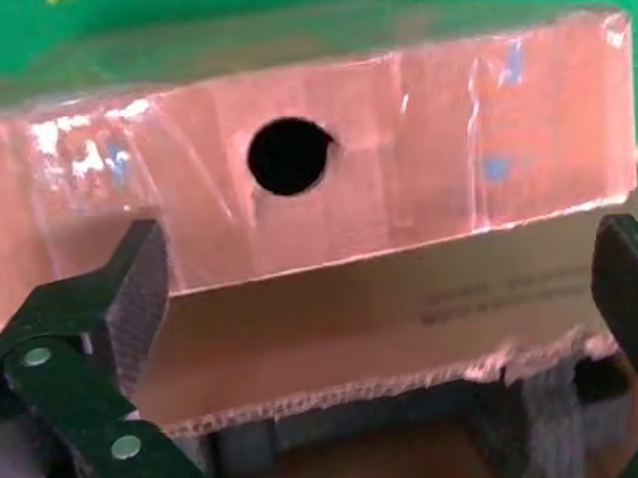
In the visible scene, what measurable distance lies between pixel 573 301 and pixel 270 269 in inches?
5.96

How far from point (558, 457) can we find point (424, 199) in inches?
14.43

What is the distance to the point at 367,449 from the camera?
0.53 m

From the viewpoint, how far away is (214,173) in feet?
0.52

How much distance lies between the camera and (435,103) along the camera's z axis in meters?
0.16

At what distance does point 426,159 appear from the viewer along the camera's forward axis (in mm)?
165

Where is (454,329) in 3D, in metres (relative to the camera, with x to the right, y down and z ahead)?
(0.052, 0.035, 0.261)

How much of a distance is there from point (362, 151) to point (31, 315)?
82mm

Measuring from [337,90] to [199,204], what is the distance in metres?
0.04

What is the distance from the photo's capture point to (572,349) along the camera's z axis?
24.6cm

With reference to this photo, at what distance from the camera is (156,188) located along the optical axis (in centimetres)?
15.7

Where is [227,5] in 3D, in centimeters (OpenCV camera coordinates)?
(-5.1, -13.0, 37.0)

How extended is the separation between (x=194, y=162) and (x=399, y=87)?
51 mm

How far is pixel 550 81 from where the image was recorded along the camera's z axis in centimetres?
16.6

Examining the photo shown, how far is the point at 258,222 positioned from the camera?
0.536ft

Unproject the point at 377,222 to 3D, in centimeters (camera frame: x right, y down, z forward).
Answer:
(1.5, -0.4, 16.8)

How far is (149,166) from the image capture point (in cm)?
15.6

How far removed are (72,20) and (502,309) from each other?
0.888 ft
